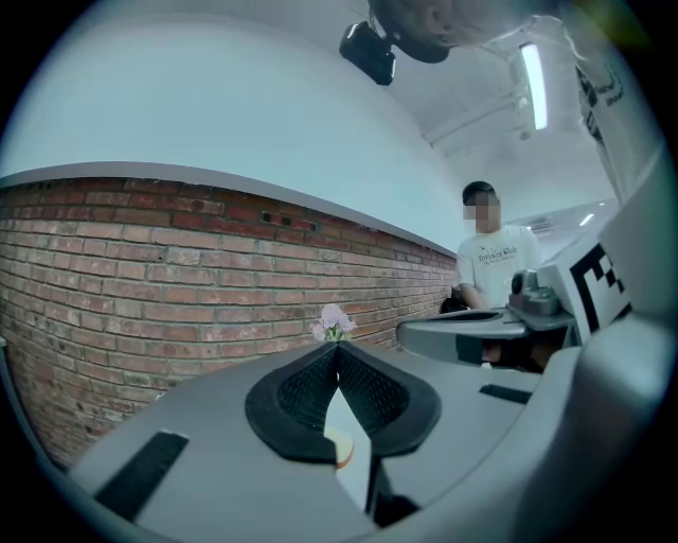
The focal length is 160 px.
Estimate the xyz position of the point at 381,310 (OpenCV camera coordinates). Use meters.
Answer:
(0.236, 0.225, 0.833)

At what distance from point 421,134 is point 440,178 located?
591 mm

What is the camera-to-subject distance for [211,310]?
41.1cm

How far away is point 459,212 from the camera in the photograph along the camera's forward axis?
1.661 m

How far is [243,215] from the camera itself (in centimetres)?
49.2

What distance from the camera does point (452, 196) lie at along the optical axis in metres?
1.597

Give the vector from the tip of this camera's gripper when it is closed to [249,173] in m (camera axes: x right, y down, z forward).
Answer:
(-0.262, -0.326, 0.274)

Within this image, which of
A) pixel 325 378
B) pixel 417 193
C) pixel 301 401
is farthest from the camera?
pixel 417 193

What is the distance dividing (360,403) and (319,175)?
2.003 ft

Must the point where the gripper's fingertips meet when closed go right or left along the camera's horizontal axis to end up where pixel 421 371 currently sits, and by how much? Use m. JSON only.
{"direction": "right", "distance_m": 0.034}

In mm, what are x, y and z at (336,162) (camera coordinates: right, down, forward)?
(-8, -426, 574)

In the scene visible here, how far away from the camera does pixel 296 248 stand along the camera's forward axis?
1.961 feet

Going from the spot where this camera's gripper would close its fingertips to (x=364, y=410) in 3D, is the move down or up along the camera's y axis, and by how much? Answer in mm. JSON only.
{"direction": "down", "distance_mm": 30}

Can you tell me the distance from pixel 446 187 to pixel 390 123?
1004 millimetres

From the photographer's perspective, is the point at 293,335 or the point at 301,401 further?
the point at 293,335

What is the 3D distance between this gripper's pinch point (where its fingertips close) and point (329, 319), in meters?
0.363

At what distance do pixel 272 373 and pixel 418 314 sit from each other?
1.198 m

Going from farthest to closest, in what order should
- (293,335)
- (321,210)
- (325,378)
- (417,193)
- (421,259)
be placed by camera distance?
(421,259) → (417,193) → (321,210) → (293,335) → (325,378)

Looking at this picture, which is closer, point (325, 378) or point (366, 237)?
point (325, 378)

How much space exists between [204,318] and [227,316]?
71mm

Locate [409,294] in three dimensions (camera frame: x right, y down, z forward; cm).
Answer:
(47.2, 17.0, 100.3)

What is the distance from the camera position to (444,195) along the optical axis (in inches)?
53.85

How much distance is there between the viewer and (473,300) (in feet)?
2.168

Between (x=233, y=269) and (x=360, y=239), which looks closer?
(x=233, y=269)

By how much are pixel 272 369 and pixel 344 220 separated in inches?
28.99

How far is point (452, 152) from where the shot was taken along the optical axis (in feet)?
6.128

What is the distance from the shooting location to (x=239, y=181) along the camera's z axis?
1.305 feet
